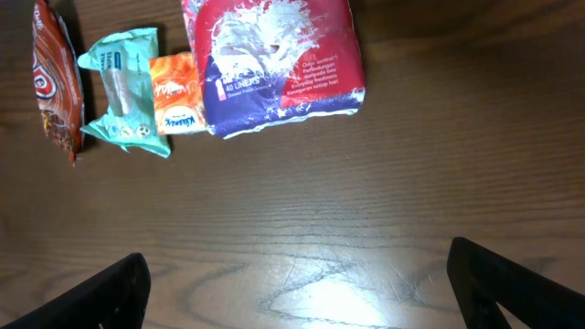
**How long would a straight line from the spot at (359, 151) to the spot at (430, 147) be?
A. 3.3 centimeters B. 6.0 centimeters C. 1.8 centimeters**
B

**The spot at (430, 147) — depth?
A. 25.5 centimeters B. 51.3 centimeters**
A

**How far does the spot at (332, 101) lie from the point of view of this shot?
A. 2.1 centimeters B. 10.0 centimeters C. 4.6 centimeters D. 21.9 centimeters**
D

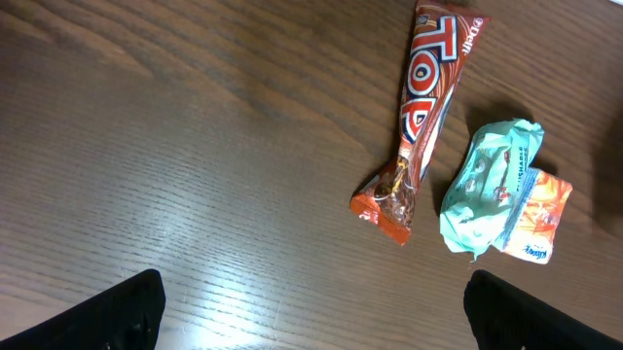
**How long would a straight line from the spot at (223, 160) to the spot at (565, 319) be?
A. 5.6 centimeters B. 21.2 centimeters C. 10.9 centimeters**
B

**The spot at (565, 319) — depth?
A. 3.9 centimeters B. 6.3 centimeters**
B

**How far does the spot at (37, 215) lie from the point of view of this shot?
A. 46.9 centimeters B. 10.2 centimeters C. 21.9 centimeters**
C

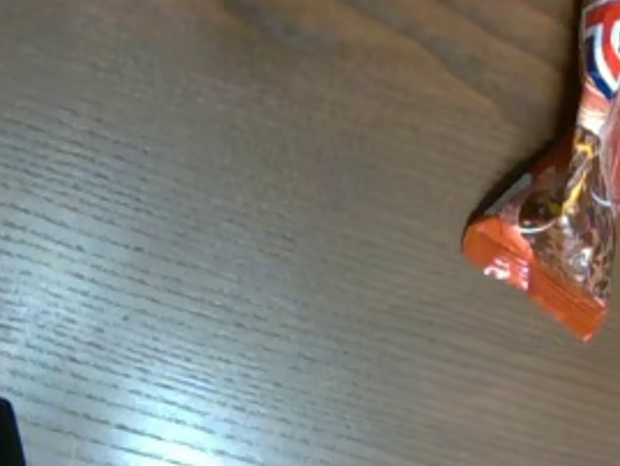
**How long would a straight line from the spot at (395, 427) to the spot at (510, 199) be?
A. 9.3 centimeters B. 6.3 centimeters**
A

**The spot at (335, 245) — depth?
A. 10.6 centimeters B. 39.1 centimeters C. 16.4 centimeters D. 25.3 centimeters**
D

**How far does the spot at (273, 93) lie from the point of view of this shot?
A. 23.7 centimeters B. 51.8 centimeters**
A

